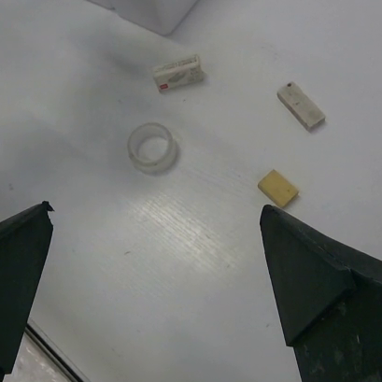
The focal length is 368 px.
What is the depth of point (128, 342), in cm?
33.2
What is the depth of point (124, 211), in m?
0.380
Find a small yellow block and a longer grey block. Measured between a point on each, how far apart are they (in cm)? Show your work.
Small yellow block: at (277, 188), depth ≈ 34.5 cm
Longer grey block: at (301, 105), depth ≈ 37.2 cm
Difference in the image plane ≈ 8.8 cm
Depth difference = 37.2 − 34.5 = 2.7 cm
Straight-line distance = √(difference in the image plane² + depth difference²) = √(8.8² + 2.7²) = 9.2 cm
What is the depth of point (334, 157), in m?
0.356
